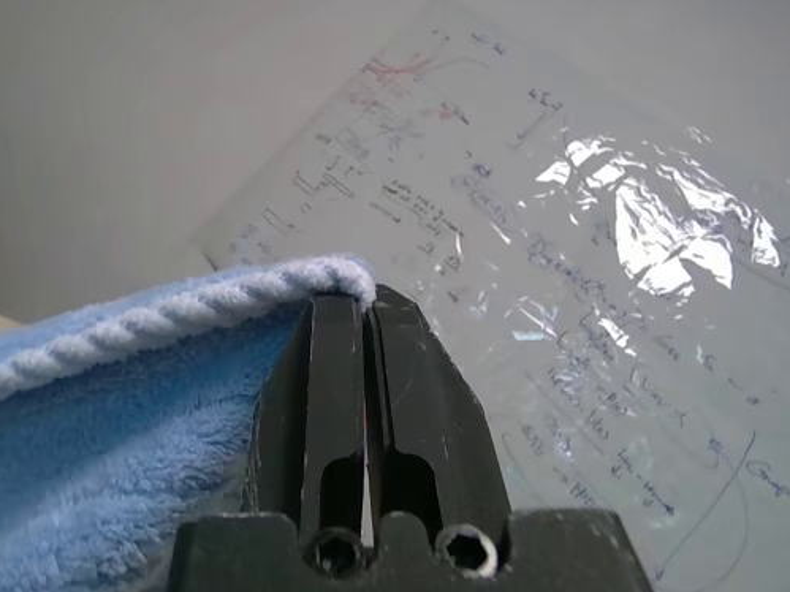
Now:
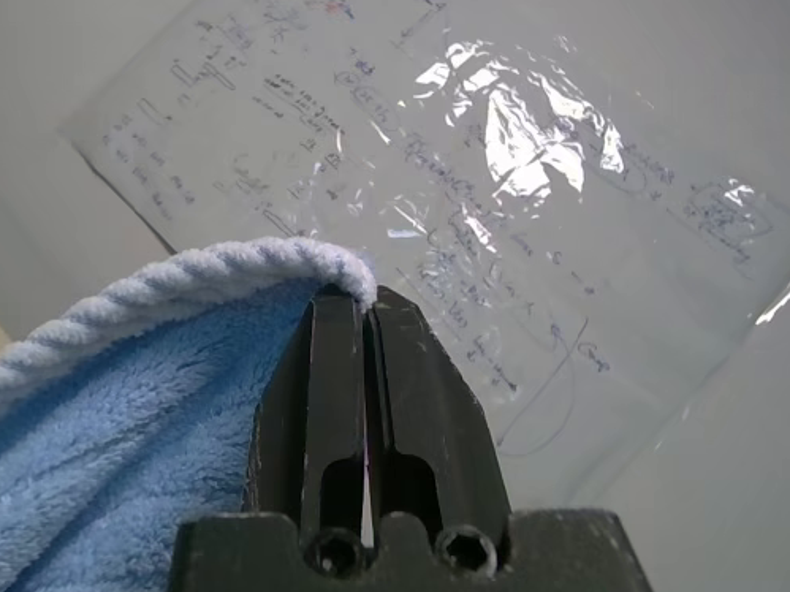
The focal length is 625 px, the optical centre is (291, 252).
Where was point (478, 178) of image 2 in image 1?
[610, 277]
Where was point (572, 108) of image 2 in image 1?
[711, 200]
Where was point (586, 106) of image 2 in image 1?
[727, 198]
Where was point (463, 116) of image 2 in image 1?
[588, 214]
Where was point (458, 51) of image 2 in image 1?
[578, 149]
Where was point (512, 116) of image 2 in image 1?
[642, 211]
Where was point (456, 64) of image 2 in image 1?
[577, 161]
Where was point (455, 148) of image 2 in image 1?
[582, 246]
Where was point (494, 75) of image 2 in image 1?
[620, 170]
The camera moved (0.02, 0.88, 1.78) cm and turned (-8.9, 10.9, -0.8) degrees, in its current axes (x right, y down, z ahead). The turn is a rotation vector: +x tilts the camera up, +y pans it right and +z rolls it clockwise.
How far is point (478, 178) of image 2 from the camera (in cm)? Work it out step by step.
In image 1: (610, 277)
Lens distortion: small
Corrected for the turn = (610, 277) rotated by (8.9, -10.9, 0.8) degrees = (473, 184)
Shift in y = 184 − 178 = 6 px, too small to triangulate
Estimated depth ≈ 100.8 cm
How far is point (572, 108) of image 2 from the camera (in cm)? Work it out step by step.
In image 1: (711, 200)
Lens distortion: small
Corrected for the turn = (711, 200) rotated by (8.9, -10.9, 0.8) degrees = (565, 115)
Shift in x = 565 − 572 = -7 px, too small to triangulate
Estimated depth ≈ 101.7 cm
